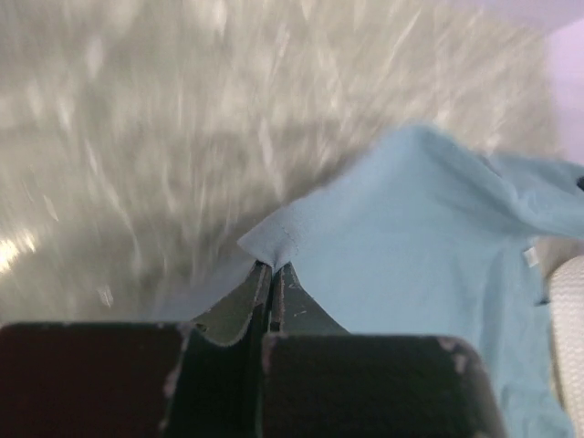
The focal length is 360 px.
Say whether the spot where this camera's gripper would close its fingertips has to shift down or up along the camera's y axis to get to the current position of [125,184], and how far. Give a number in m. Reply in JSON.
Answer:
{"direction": "up", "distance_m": 0.042}

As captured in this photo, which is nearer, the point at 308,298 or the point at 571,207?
the point at 308,298

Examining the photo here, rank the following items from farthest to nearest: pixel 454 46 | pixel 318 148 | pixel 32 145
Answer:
pixel 454 46 > pixel 318 148 > pixel 32 145

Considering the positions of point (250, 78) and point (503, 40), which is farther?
point (503, 40)

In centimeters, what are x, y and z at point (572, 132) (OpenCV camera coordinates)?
(53.4, -16.8, 66.9)

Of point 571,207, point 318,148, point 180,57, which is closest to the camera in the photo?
point 180,57

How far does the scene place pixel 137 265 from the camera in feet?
0.77

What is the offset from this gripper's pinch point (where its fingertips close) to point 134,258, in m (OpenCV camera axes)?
(-0.097, 0.007, 0.084)

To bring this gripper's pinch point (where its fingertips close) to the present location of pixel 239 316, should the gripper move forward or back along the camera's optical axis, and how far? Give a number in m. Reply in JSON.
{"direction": "back", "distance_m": 0.065}

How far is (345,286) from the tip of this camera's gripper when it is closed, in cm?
17.1

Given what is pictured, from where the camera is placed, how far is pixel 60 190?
0.700 ft

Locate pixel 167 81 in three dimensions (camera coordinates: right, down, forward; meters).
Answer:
(-0.088, -0.100, 0.255)

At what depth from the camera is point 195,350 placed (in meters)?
0.04

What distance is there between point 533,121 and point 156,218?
2.070 feet

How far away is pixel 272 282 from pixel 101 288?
15.7 cm

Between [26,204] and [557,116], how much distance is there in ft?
2.66

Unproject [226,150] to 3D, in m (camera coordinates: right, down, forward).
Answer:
(-0.049, -0.055, 0.276)

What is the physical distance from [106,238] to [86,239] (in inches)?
0.44

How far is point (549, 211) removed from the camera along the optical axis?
15.25 inches

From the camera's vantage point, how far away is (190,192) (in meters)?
0.26

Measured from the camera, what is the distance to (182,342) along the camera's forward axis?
0.117 ft

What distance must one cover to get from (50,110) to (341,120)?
0.24 meters

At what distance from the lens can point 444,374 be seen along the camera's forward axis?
0.102 ft

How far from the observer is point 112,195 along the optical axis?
0.23 m

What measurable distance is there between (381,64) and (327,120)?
0.11 m

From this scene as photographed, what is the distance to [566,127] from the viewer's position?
0.67 m

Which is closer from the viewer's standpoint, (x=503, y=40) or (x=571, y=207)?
(x=571, y=207)
